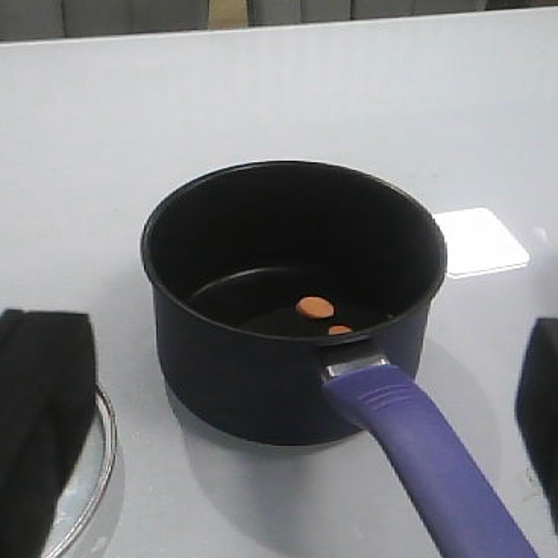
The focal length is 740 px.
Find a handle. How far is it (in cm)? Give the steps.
Location: (442, 484)
Edge pixels: (409, 498), (470, 455)
Size in pixels = √((470 - 409)² + (498 - 455)²) = 75 px
Real size ≈ 2.9 cm
Depth = focal length · real size / size in pixels = 740 · 2.9 / 75 = 28.6 cm
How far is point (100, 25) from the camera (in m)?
1.337
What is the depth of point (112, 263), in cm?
52.7
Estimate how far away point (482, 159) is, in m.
0.685
